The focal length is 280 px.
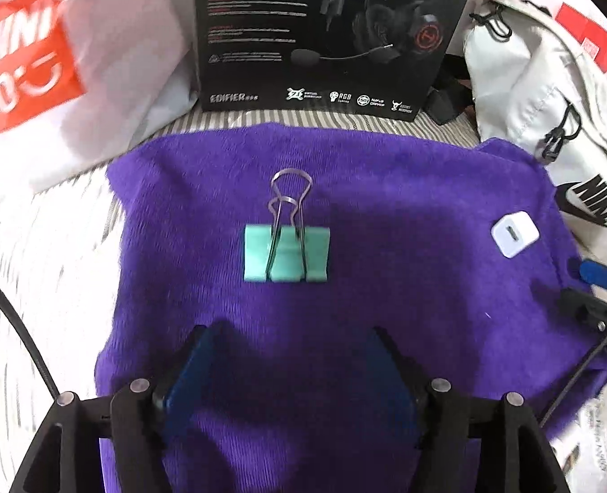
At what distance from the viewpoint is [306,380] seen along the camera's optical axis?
0.379 ft

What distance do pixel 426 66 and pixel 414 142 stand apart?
0.10 meters

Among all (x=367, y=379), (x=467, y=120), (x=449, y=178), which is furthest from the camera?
(x=467, y=120)

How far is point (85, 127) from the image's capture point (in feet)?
0.41

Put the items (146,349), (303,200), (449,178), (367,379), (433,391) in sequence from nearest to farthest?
(433,391) < (146,349) < (367,379) < (303,200) < (449,178)

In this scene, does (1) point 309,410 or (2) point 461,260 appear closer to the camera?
(1) point 309,410

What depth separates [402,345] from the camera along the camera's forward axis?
0.426 feet

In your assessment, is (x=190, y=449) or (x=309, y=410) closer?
(x=190, y=449)

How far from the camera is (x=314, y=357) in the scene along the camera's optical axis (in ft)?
0.40

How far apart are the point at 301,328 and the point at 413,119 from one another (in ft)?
0.79

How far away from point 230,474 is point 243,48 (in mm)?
263

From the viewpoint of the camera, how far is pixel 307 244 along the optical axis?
0.13 meters

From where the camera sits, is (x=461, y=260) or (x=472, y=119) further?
(x=472, y=119)

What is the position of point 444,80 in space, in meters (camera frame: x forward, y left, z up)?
(0.264, -0.176, 0.206)

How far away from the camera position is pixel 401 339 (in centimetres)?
13.1

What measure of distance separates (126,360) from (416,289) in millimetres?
148

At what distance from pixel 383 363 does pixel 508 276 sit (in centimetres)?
14.5

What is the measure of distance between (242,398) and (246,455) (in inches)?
1.08

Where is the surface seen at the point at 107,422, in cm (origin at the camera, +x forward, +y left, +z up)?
(5.4, 5.8, -5.2)

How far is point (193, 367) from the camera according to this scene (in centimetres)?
8.3

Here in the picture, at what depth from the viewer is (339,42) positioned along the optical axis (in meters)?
0.17

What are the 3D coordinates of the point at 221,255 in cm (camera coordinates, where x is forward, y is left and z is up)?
(13.9, 4.3, -0.4)

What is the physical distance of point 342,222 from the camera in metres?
0.16
